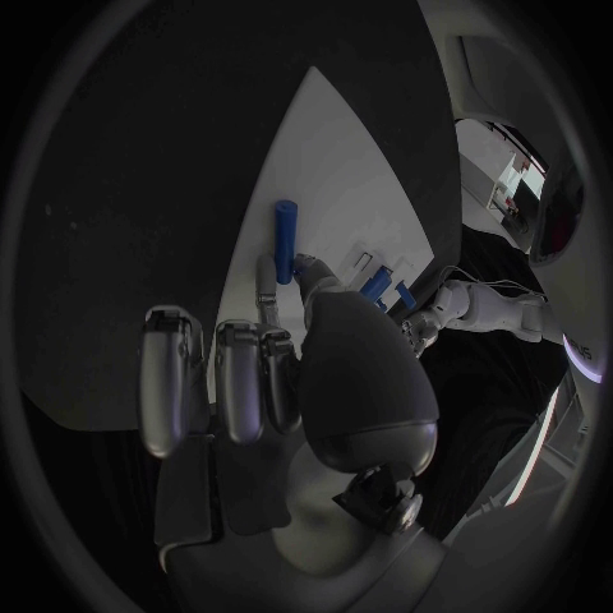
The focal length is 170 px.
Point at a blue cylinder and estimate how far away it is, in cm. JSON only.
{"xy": [286, 211], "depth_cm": 9.8}
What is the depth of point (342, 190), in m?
0.118
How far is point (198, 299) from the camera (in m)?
0.128
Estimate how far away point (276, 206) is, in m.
0.099
